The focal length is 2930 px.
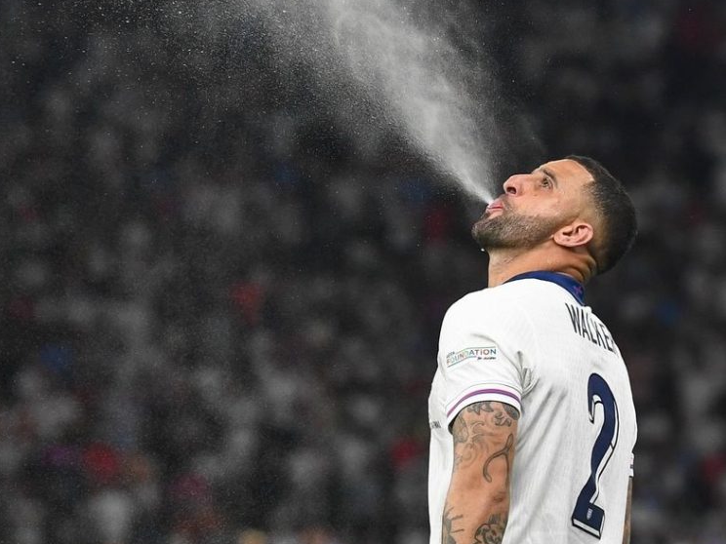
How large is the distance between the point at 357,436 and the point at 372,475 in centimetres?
72

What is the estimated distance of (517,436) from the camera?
611 centimetres

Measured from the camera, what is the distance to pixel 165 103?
28.8 m

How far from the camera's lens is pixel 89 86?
28807mm

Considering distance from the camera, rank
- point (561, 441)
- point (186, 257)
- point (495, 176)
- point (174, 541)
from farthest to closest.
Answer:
1. point (186, 257)
2. point (174, 541)
3. point (495, 176)
4. point (561, 441)

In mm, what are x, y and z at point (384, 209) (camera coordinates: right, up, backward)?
(215, 618, -28798)

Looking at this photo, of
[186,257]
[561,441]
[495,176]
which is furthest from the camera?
[186,257]

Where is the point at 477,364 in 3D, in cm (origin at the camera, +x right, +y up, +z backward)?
(24, -19, -607)

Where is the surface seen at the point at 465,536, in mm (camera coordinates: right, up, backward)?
(205, -529, -5854)

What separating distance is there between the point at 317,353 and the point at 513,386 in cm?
2073

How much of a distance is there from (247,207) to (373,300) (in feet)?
5.25

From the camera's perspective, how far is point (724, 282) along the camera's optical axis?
28071 millimetres

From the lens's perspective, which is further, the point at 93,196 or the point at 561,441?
the point at 93,196

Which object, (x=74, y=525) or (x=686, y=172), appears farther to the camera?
(x=686, y=172)

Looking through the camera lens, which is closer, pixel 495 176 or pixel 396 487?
pixel 495 176

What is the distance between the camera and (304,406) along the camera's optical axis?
2581cm

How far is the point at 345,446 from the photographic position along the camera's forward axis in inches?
998

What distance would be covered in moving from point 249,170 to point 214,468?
14.5ft

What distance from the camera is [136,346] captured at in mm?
26643

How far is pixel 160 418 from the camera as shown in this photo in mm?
25578

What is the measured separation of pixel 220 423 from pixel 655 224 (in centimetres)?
564

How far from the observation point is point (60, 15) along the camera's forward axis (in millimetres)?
28778

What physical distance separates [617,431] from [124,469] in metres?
18.2
